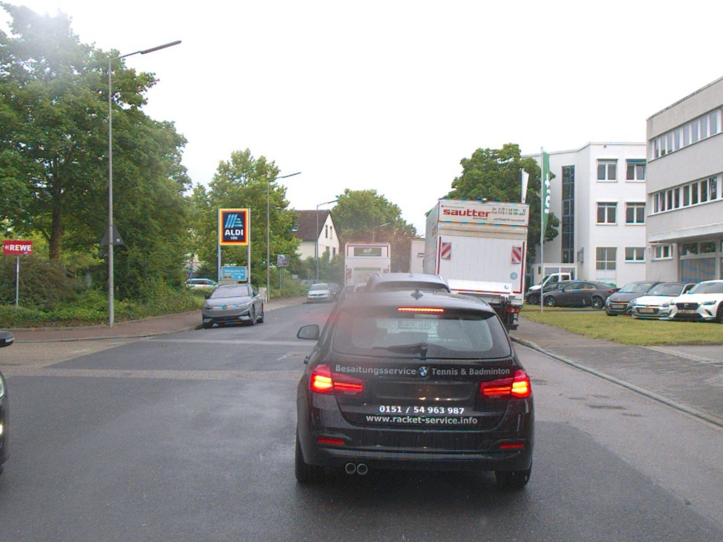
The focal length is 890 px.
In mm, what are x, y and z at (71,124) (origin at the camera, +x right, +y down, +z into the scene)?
(-9330, -4481, 28731)

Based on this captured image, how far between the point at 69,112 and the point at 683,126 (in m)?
41.7

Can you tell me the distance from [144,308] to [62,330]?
735 cm

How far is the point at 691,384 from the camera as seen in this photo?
1422cm

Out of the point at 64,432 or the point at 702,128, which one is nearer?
the point at 64,432

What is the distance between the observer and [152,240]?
37.0 m

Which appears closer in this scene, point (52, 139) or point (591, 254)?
point (52, 139)

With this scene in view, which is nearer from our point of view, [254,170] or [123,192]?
[123,192]

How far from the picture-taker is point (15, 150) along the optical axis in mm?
29310

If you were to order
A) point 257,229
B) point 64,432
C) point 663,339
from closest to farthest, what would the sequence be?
point 64,432, point 663,339, point 257,229

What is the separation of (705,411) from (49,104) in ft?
75.8

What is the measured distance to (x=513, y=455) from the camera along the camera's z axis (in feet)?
19.3

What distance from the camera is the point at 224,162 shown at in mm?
72959

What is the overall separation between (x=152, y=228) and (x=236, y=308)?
7.22 m

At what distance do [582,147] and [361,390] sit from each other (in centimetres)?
7669

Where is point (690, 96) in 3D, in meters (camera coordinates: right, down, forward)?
(20.37, -10.33, 55.20)

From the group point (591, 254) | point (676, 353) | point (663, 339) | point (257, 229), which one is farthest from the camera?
point (591, 254)

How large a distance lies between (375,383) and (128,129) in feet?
92.9

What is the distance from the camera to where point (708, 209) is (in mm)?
52295

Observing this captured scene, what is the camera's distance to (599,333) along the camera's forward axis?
24.7 metres

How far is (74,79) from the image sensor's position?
29900 millimetres

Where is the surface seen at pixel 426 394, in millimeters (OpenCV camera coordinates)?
(444, 803, 6031)

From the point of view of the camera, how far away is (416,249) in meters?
49.5
